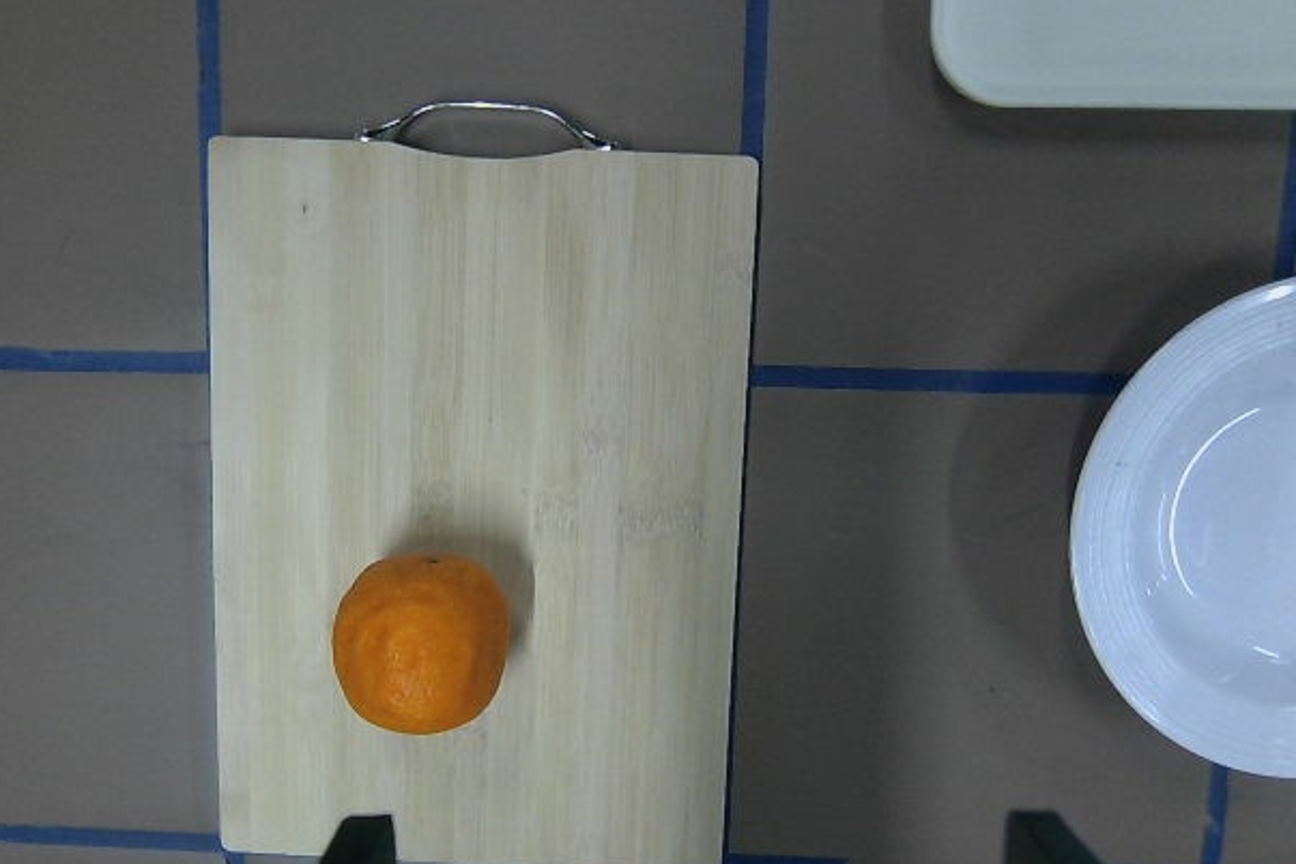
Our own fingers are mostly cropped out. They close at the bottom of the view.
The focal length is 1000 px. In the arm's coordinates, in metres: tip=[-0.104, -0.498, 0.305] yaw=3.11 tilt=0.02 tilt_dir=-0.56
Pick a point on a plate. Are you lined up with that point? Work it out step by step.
Plate: at (1183, 510)
Going straight down, the gripper lands at: (655, 536)
Error right in the image ~ 0.239 m
Error up in the image ~ 0.009 m
Image right, in the arm's axes = (cos(yaw), sin(yaw)) = (cos(3.11), sin(3.11)) = (-1.000, 0.032)
Image up, in the arm's axes = (-sin(yaw), cos(yaw)) = (-0.032, -1.000)
Move = error right * image right + error up * image up = 0.239 * (-1.000, 0.032) + 0.009 * (-0.032, -1.000) = (-0.239, -0.001) m
Goal = tip + move = (-0.104, -0.498) + (-0.239, -0.001) = (-0.343, -0.499) m
Length of the move = sqrt((-0.239)**2 + (-0.001)**2) = 0.239 m
Lined up (within 0.02 m)? 0.239 >= 0.02, so no
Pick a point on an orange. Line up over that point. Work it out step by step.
Orange: at (424, 626)
Going straight down, the gripper lands at: (655, 536)
Error right in the image ~ -0.094 m
Error up in the image ~ -0.025 m
Image right, in the arm's axes = (cos(yaw), sin(yaw)) = (cos(3.11), sin(3.11)) = (-1.000, 0.032)
Image up, in the arm's axes = (-sin(yaw), cos(yaw)) = (-0.032, -1.000)
Move = error right * image right + error up * image up = -0.094 * (-1.000, 0.032) + (-0.025) * (-0.032, -1.000) = (0.095, 0.022) m
Goal = tip + move = (-0.104, -0.498) + (0.095, 0.022) = (-0.009, -0.476) m
Length of the move = sqrt(0.095**2 + 0.022**2) = 0.098 m
Lined up to begin with (within 0.02 m)? 0.098 >= 0.02, so no
